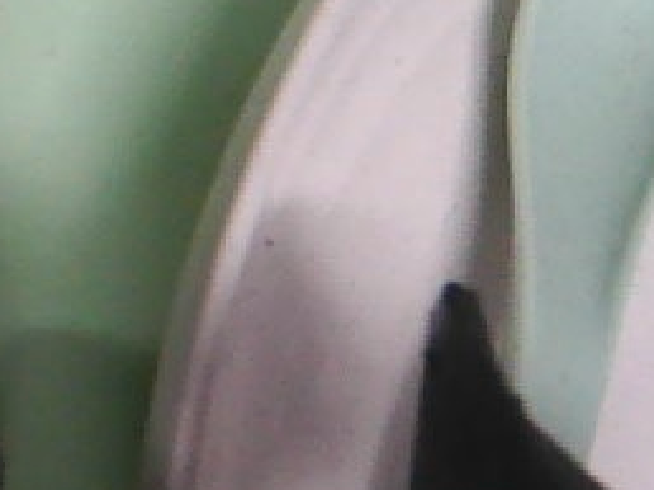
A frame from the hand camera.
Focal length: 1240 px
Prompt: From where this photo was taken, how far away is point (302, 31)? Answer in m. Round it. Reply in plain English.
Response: The depth of point (302, 31) is 0.12 metres.

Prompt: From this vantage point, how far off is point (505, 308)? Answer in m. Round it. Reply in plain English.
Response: Relative to the camera, point (505, 308) sits at a depth of 0.17 metres.

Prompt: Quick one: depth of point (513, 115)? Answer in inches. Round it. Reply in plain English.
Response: Along the camera's viewing axis, point (513, 115) is 6 inches out.

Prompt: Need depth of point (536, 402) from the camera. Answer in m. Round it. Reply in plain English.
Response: The camera is separated from point (536, 402) by 0.16 metres.

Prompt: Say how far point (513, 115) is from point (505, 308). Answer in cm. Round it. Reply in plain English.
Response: From point (513, 115) to point (505, 308) it is 3 centimetres.

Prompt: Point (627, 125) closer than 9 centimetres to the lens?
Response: No.

